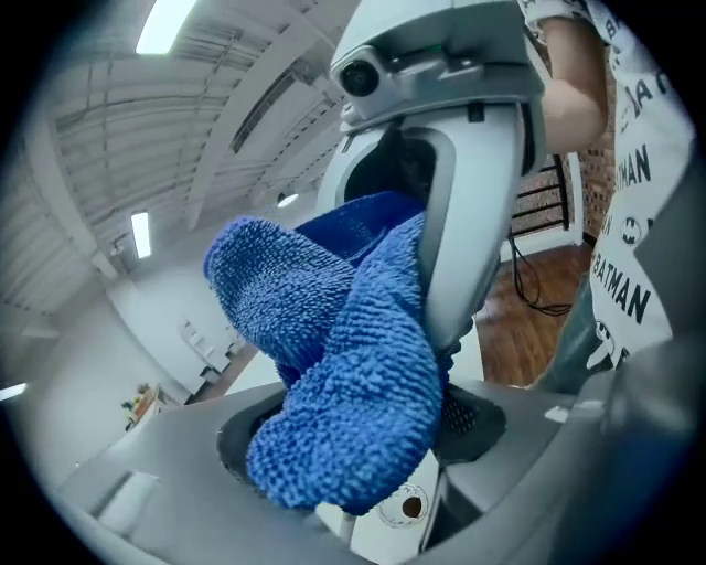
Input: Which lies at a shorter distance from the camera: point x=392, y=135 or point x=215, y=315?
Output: Looks like point x=392, y=135.
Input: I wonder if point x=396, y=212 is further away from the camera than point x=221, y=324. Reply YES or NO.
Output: NO.
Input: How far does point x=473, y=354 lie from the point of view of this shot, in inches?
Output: That's 9.2 inches.
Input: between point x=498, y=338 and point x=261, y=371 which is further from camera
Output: My answer is point x=498, y=338.
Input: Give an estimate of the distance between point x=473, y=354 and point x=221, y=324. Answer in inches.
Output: It comes to 161.2 inches.
